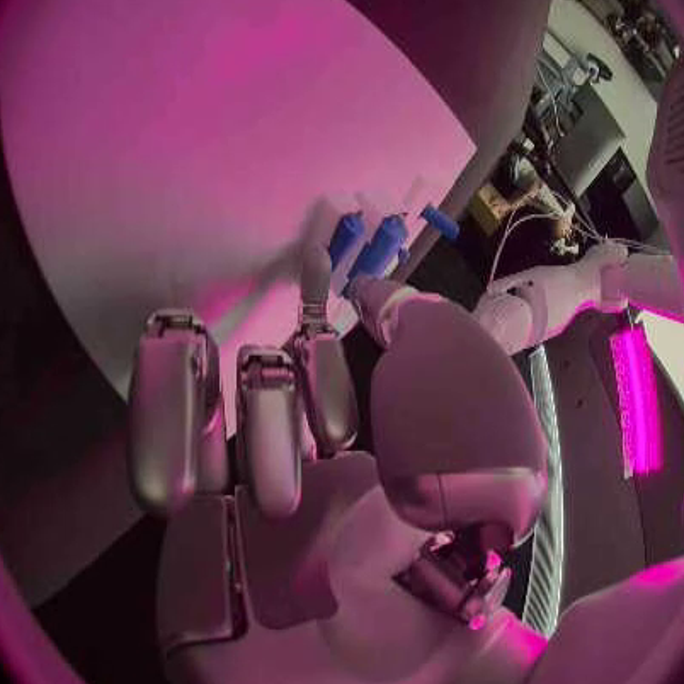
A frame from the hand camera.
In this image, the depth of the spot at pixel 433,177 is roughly 19.6 centimeters.
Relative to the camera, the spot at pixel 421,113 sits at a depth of 10.4 centimeters.
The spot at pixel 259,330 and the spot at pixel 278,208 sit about 8.4 centimeters from each other.
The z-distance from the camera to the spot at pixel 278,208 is 8.9 centimeters.
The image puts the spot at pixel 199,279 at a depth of 8.2 centimeters.
